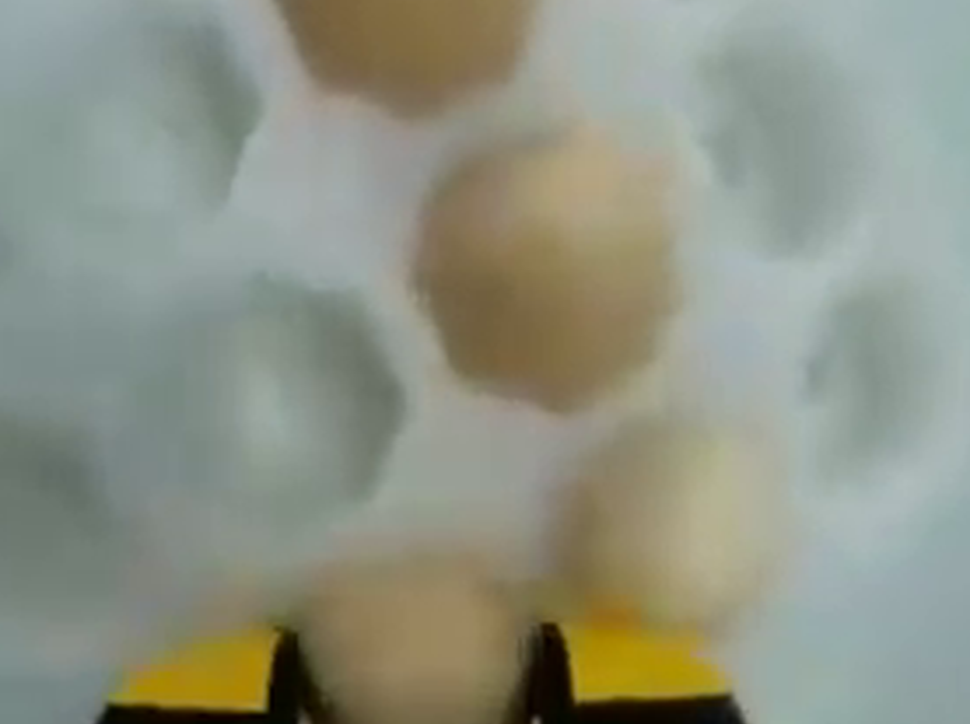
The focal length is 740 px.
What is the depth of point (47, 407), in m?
0.121
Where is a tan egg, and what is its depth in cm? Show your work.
Location: (544, 239)
Edge pixels: (517, 146), (588, 402)
Size in the image = sqrt((588 - 517)^2 + (402 - 146)^2) = 266 px
True size: about 4.0 cm
Distance from the camera = focal length * true size / size in the image = 740 * 4.0 / 266 = 11.1 cm
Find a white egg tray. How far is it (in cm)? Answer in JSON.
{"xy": [117, 362], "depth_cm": 11.7}
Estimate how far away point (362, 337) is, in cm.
11.2
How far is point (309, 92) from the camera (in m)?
0.110
